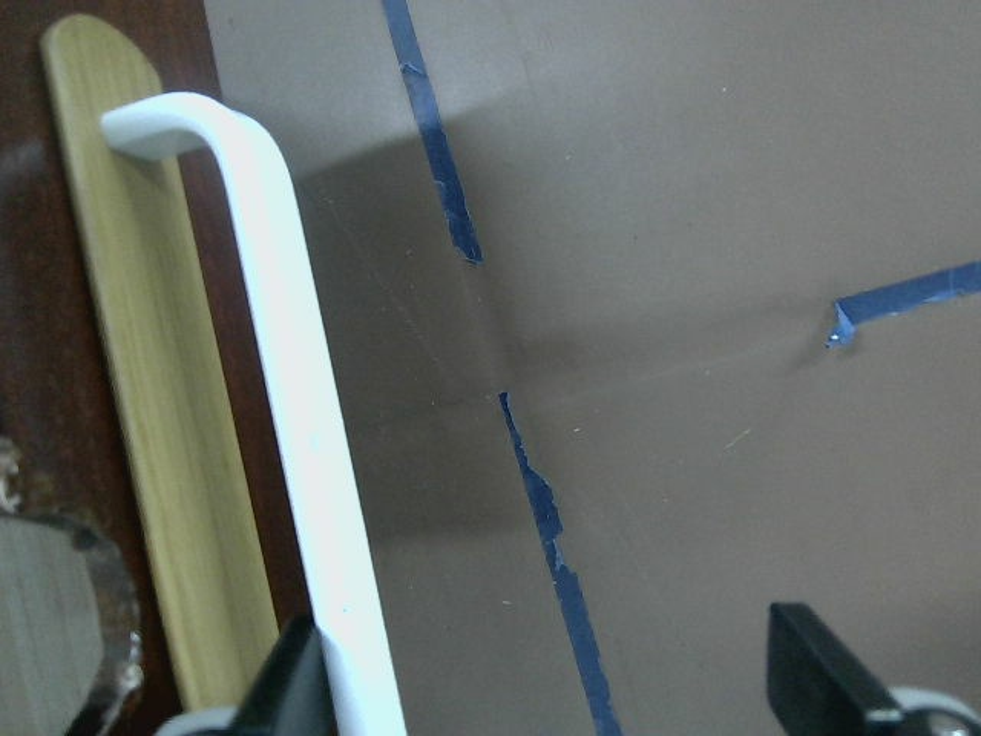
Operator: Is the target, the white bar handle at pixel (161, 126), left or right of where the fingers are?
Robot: left
